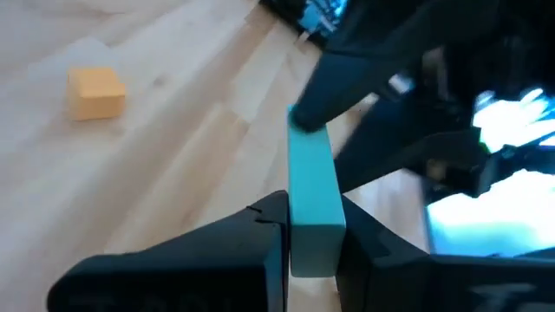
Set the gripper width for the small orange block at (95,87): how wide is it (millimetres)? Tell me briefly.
The true width of the small orange block at (95,87) is 44 mm.
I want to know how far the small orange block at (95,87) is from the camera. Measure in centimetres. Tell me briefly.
The estimated depth of the small orange block at (95,87) from the camera is 20.8 cm.
